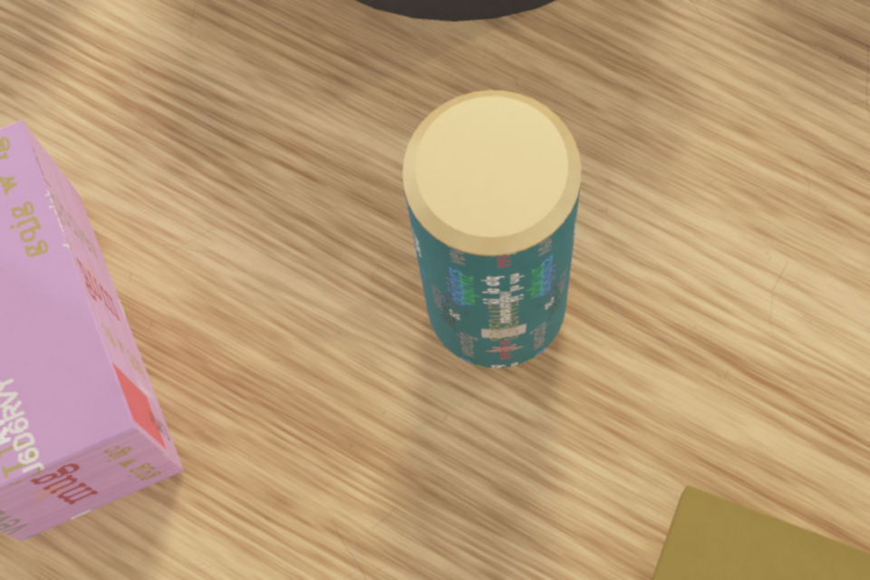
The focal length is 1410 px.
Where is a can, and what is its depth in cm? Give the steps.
Position in the image: (493, 224)
Opposite edges: (410, 223), (574, 235)
Size in pixels = sqrt((574 - 410)^2 + (235 - 223)^2) = 164 px
Real size: about 5.1 cm
Depth = focal length * real size / size in pixels = 1410 * 5.1 / 164 = 43.8 cm
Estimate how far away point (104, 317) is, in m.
0.493
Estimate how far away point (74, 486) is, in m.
0.488
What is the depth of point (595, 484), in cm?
51.7
